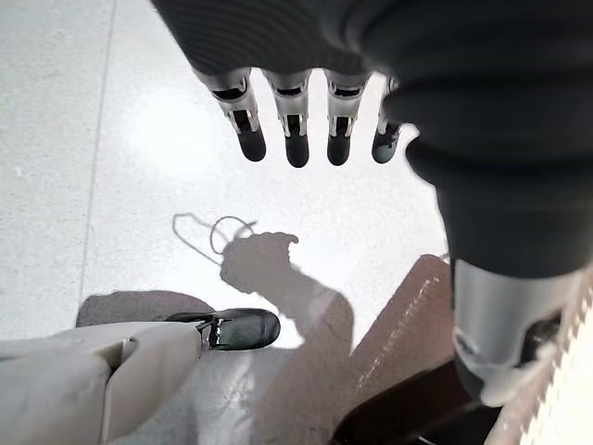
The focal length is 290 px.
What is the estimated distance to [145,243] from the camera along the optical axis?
485 mm

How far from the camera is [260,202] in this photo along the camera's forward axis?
0.537m

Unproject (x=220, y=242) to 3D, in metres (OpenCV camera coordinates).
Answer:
(-0.147, 0.006, 0.513)

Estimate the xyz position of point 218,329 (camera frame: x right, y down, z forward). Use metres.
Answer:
(-0.135, 0.144, 0.464)

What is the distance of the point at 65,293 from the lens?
1.472ft

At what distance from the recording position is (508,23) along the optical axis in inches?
1.69

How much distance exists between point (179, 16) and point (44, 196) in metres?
0.538

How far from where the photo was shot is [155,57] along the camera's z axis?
522mm

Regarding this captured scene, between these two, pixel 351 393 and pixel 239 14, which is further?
pixel 351 393

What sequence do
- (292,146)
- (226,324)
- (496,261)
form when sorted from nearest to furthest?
(496,261), (292,146), (226,324)

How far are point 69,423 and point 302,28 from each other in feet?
0.890

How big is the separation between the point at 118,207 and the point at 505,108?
54.9cm

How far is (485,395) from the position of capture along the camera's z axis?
9.7 centimetres

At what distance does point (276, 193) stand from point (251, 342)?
0.882 feet

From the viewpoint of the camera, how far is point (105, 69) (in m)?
0.499

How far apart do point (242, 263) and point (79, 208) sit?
0.271m

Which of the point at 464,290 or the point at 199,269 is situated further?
the point at 199,269

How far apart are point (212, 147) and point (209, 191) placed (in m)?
0.082

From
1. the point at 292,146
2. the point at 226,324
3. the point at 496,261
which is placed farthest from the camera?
the point at 226,324

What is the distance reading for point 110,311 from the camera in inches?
18.17

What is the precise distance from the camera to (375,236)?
577mm

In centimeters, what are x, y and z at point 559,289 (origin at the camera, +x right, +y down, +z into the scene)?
(5.9, 1.2, 6.7)

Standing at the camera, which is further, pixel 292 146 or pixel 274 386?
pixel 274 386
